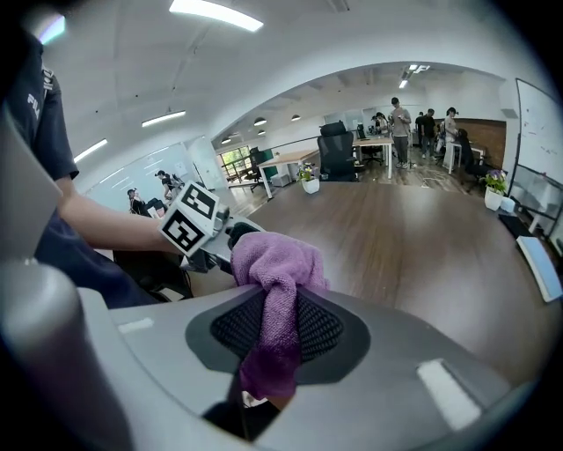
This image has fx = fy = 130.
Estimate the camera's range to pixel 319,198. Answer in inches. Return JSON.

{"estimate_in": 22.9}

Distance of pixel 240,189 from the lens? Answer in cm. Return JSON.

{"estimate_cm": 439.9}

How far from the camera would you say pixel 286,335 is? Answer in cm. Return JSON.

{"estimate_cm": 8.4}

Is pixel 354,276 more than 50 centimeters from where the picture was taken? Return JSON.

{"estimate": false}

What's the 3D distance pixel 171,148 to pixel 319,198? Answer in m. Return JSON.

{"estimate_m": 5.498}

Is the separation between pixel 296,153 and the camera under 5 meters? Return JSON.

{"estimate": true}

